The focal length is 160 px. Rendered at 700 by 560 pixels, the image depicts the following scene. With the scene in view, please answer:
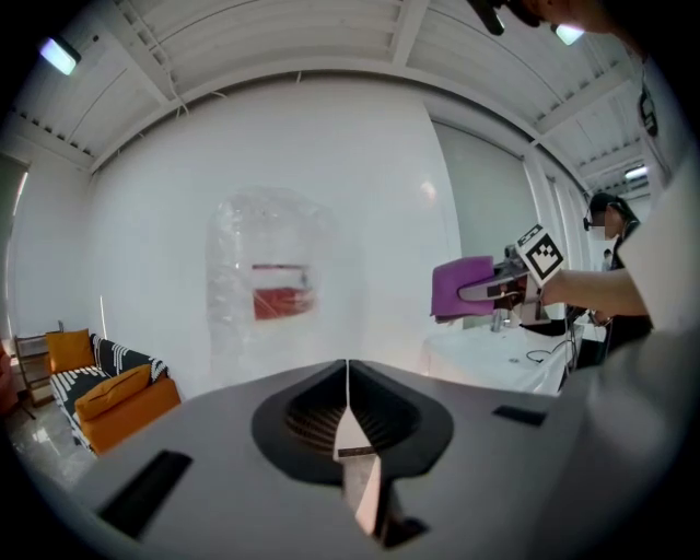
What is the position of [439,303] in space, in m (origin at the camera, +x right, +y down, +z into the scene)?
(0.181, 0.047, 0.303)

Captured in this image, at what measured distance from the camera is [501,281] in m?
0.216

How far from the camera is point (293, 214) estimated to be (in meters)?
0.334

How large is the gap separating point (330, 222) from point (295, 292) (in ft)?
1.816

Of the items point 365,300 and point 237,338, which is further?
point 365,300

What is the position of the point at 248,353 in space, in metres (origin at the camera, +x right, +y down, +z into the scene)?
(-0.188, 0.140, 0.268)

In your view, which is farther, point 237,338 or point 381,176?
point 381,176

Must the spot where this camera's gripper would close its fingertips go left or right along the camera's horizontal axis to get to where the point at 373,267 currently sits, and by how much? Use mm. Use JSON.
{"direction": "right", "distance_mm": 113}

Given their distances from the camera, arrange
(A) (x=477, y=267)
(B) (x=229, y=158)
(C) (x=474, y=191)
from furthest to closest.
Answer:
1. (C) (x=474, y=191)
2. (B) (x=229, y=158)
3. (A) (x=477, y=267)

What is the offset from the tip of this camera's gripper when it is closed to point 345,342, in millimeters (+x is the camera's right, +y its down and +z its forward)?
(-25, 252, 659)

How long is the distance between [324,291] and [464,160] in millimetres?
1531

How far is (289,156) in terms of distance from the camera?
0.774 metres

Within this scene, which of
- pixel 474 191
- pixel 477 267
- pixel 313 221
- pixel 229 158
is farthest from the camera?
pixel 474 191

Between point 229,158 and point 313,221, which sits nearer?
point 313,221

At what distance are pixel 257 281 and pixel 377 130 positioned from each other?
1.145 metres

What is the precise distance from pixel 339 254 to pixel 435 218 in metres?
0.579

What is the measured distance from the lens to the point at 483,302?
9.86 inches

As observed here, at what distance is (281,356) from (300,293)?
13.5cm

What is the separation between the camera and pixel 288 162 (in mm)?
773

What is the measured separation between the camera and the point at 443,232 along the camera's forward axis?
0.830 m

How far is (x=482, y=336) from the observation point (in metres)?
0.785

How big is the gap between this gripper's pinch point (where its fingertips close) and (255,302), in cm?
23.9

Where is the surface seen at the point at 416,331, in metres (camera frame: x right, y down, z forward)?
(0.350, 0.270, 0.799)

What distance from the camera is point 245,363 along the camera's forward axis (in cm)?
26.8

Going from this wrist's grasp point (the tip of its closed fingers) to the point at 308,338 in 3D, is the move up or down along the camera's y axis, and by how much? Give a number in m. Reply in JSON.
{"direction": "down", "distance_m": 0.230}

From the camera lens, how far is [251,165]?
0.757 m

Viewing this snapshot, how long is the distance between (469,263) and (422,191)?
75.4 cm
